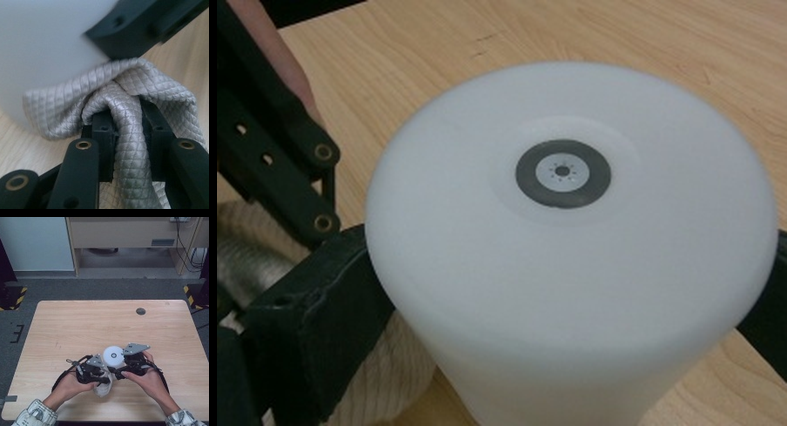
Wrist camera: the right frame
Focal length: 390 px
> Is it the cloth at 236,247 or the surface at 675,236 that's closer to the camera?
surface at 675,236
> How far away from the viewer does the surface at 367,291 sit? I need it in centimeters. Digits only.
7.9
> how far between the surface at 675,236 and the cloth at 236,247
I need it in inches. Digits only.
4.6
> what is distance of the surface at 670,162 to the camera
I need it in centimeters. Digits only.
6.8
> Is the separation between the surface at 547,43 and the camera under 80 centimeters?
Yes
